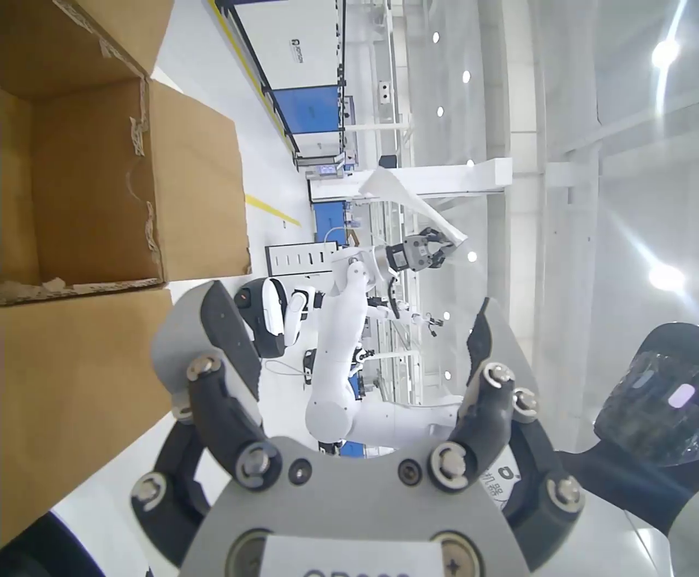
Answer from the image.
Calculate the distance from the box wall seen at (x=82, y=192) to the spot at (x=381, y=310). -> About 203.6 cm
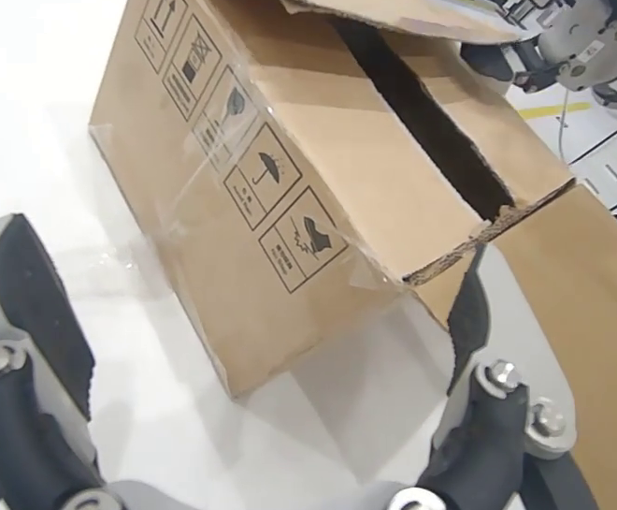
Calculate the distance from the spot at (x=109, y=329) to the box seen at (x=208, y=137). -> About 13.5 cm
